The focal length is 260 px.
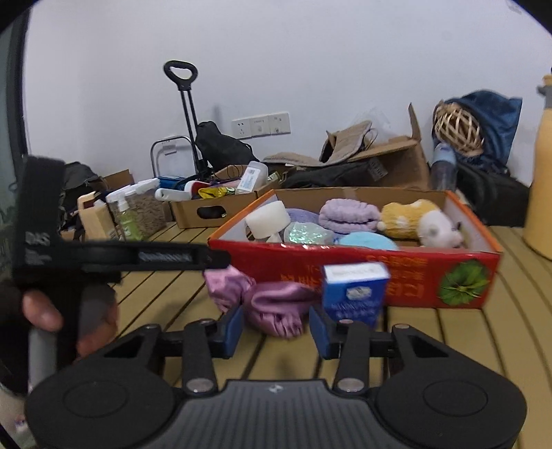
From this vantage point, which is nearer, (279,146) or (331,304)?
(331,304)

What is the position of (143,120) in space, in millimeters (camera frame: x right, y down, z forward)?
(-704, -683, 1093)

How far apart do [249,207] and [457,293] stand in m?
0.301

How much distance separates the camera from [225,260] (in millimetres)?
201

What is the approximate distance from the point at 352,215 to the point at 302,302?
0.199 metres

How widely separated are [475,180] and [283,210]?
1.296ft

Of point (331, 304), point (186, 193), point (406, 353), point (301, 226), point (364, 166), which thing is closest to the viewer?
point (406, 353)

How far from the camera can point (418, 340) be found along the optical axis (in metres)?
0.078

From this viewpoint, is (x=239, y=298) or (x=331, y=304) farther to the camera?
(x=239, y=298)

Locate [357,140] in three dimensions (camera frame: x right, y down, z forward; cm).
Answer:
(20.8, -28.3, 59.4)

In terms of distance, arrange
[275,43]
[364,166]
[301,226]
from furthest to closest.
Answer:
1. [275,43]
2. [364,166]
3. [301,226]

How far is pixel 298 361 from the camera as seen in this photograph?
20.7cm

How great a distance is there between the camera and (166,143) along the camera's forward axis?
1.122m

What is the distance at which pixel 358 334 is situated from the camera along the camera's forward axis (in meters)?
0.085

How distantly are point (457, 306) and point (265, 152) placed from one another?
3.142 ft

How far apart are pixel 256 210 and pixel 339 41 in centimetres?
84.5

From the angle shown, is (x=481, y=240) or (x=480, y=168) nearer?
(x=481, y=240)

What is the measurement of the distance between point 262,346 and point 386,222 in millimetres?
251

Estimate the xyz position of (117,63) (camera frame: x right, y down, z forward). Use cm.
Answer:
(-90.8, -106.0, 95.1)

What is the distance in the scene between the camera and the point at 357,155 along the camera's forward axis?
546 mm

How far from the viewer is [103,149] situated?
1.243 meters

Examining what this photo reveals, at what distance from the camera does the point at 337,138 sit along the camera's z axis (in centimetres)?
66.9

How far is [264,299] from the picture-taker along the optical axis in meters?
0.228
